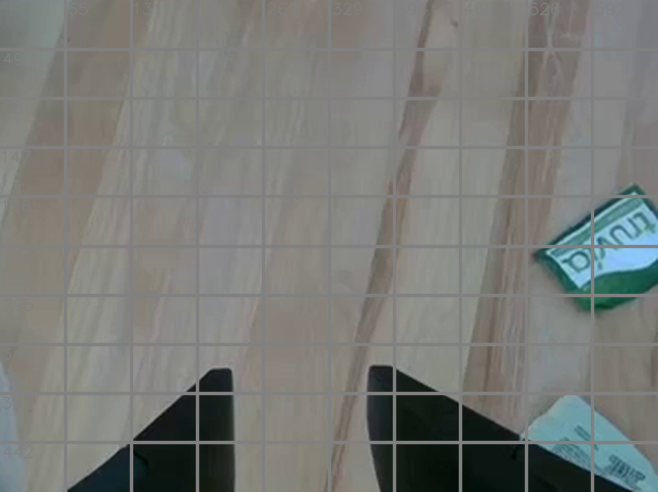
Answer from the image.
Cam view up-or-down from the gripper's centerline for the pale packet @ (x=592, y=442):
down
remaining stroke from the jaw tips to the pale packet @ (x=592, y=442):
10.2 cm
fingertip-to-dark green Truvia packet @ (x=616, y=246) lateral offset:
right: 14.6 cm
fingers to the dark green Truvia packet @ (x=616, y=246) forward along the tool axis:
14.2 cm
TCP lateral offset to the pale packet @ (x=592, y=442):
right: 12.8 cm
